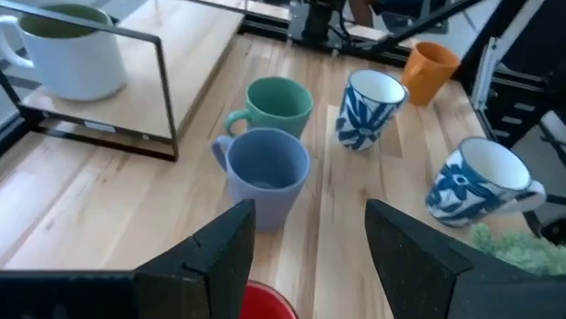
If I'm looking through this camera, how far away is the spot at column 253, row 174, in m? 0.380
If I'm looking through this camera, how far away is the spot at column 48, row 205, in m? 0.342
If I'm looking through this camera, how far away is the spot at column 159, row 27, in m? 0.559
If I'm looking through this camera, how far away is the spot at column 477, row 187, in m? 0.338
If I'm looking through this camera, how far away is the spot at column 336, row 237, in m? 0.373
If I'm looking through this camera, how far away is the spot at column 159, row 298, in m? 0.038
